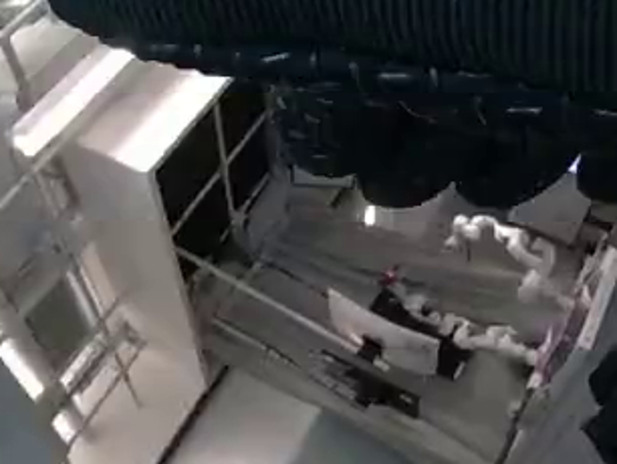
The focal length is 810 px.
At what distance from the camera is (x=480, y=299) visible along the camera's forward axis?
16.512 feet

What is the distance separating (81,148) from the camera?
11.797 ft

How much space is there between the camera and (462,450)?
476.3cm

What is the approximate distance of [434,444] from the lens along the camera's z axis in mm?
4784

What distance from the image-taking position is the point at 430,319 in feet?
16.824

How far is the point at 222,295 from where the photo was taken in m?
5.317

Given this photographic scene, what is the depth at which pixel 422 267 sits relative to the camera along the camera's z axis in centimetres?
531.4

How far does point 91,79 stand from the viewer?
3284mm

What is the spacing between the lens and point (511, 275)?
4874 mm
